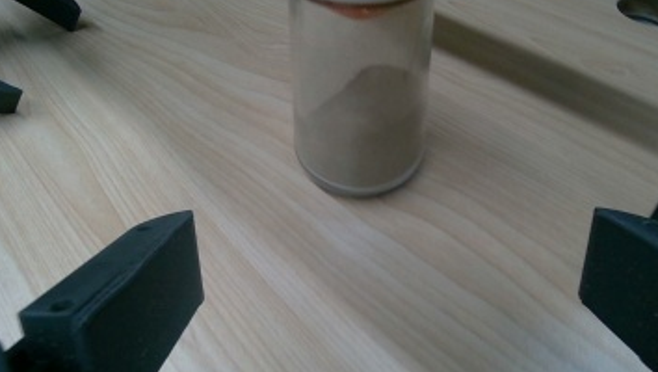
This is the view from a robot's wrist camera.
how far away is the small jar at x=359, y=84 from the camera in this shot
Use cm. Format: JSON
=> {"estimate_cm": 15.3}
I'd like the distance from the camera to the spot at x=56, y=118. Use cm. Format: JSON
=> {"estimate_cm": 21.9}
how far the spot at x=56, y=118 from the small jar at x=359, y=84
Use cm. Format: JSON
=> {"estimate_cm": 16.7}
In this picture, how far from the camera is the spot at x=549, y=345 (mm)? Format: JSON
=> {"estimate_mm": 135}
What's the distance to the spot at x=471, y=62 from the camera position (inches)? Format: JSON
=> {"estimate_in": 9.6}
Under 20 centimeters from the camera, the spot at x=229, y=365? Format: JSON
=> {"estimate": true}
